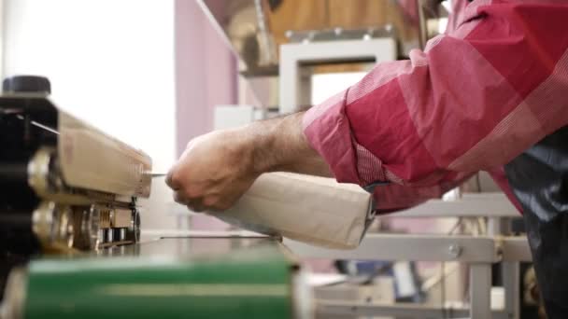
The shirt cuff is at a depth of 106.4cm.
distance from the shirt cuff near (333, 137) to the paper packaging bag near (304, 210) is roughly 15.6cm
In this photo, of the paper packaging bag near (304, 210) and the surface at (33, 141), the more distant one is the paper packaging bag near (304, 210).
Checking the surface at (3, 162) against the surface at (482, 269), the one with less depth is the surface at (3, 162).
